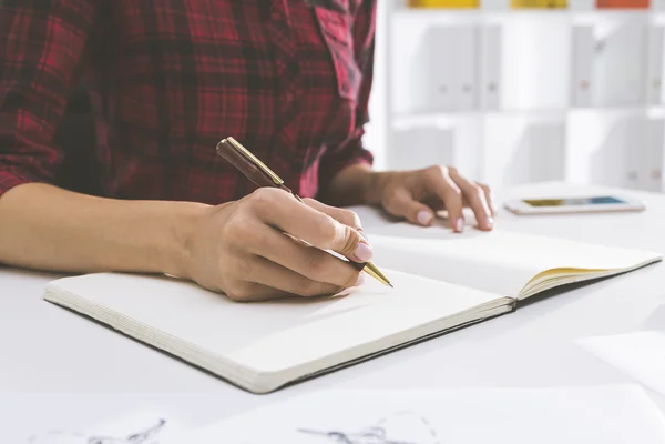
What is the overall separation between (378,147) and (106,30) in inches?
72.6

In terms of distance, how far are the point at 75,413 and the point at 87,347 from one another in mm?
112

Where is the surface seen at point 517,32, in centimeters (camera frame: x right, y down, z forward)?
(70, -72, 284)

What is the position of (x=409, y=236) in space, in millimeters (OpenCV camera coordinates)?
(92, 18, 889)

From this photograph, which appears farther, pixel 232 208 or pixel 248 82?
pixel 248 82

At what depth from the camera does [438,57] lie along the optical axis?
2.71 m

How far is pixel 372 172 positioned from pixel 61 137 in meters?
0.53

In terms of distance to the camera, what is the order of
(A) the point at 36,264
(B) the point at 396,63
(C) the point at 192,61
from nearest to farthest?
(A) the point at 36,264, (C) the point at 192,61, (B) the point at 396,63

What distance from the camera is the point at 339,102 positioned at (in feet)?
3.69

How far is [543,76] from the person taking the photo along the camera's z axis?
287cm

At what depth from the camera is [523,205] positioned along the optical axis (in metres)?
1.08

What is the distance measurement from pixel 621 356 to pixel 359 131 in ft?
2.87

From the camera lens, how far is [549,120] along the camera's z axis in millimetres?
2877

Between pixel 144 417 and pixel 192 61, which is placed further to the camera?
pixel 192 61

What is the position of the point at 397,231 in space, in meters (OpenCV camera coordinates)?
(0.08, 0.01, 0.94)

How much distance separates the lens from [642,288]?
677 mm

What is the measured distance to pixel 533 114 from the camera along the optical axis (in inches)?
112

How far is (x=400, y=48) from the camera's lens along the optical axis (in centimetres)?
270

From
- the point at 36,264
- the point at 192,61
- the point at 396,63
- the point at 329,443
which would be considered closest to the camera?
the point at 329,443

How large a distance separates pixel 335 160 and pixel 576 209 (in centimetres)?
47

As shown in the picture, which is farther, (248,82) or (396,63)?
(396,63)

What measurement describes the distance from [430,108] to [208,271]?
224cm

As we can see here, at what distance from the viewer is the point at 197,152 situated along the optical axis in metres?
1.02
